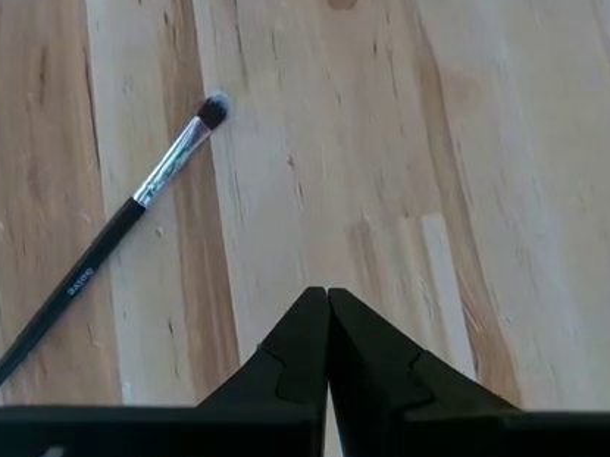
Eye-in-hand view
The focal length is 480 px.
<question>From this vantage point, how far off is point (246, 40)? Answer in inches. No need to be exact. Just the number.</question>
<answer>8</answer>
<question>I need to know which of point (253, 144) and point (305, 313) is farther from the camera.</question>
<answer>point (253, 144)</answer>
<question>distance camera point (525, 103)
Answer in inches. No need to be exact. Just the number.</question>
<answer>8</answer>
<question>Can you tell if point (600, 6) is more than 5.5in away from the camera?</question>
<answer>yes</answer>
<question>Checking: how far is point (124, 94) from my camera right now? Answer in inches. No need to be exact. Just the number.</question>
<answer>8</answer>
